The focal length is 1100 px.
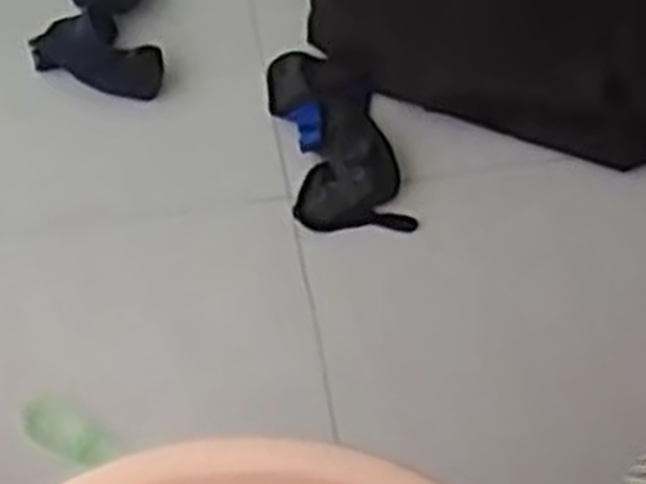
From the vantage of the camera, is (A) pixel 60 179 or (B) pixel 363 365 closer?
(B) pixel 363 365

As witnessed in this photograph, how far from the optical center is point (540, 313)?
3.146 ft

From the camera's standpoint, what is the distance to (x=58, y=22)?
1.06 metres

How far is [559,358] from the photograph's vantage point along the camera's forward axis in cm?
93.9

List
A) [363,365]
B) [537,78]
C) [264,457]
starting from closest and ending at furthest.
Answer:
[264,457] → [363,365] → [537,78]

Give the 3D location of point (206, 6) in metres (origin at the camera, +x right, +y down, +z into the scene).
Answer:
(-0.118, -0.240, 1.116)

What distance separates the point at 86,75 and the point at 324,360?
37.2cm

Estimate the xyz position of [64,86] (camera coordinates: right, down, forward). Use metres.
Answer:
(-0.249, -0.149, 1.052)

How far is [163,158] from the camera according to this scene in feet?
3.37

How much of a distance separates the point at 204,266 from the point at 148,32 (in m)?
0.27

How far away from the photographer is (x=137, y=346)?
0.94 m

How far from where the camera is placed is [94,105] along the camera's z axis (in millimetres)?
1052

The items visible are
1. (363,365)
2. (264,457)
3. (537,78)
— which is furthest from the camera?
(537,78)

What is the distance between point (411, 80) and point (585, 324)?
278 millimetres

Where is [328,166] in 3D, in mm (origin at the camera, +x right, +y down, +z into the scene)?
(5, -67, 980)

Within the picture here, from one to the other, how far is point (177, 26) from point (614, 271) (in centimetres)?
48.8

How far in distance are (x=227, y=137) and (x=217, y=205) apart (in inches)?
2.80

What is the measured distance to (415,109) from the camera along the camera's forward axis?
3.339 ft

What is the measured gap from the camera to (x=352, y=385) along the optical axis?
899mm

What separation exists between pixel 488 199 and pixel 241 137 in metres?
0.24

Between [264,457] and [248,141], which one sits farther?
[248,141]

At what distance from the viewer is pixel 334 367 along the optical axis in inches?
35.73

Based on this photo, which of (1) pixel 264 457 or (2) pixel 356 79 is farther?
(2) pixel 356 79
